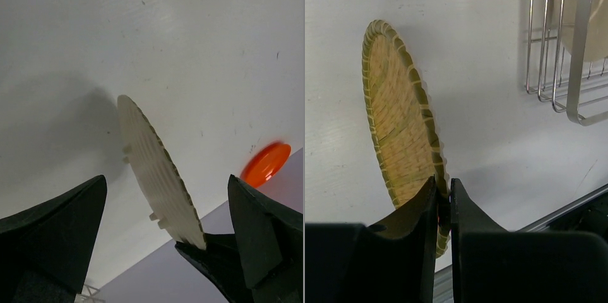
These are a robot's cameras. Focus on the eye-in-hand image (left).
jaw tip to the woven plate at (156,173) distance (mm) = 35
